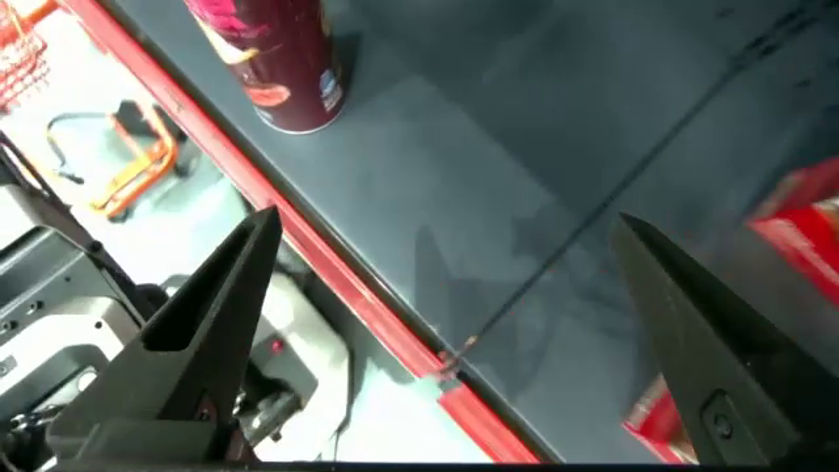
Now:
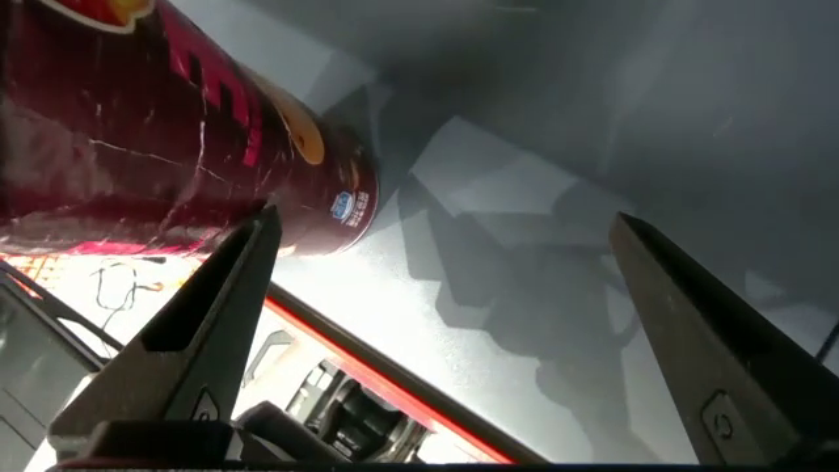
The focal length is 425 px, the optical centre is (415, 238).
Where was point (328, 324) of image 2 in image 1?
[254, 158]
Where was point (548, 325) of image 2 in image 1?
[409, 191]
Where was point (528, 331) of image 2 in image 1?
[395, 192]
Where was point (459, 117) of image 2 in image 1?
[392, 45]
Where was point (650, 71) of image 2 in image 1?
[519, 54]
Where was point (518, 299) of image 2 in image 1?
[394, 170]
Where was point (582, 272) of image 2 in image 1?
[441, 163]
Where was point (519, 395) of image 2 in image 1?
[376, 233]
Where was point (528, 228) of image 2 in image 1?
[415, 127]
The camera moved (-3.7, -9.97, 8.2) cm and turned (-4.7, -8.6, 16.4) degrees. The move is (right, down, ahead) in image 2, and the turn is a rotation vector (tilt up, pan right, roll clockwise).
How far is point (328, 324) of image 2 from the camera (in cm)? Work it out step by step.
In image 1: (254, 158)
Lens distortion: small
Corrected for the turn = (254, 158) rotated by (4.7, 8.6, -16.4) degrees = (301, 165)
Shift in y = 165 - 324 = -159 px
Pixels from centre = 165 - 238 = -73 px
Depth = (focal length · move down - pixels from centre · move ahead) / shift = (425 · (-9.97) - (-73) · 8.2) / (-159) = (-4237.25 - (-598.6)) / (-159) = -3638.65 / (-159) = 22.9 cm
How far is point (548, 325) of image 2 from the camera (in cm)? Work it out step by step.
In image 1: (409, 191)
Lens distortion: small
Corrected for the turn = (409, 191) rotated by (4.7, 8.6, -16.4) degrees = (454, 150)
Shift in y = 150 - 325 = -175 px
Pixels from centre = 150 - 238 = -88 px
Depth = (focal length · move down - pixels from centre · move ahead) / shift = (425 · (-9.97) - (-88) · 8.2) / (-175) = (-4237.25 - (-721.6)) / (-175) = -3515.65 / (-175) = 20.1 cm
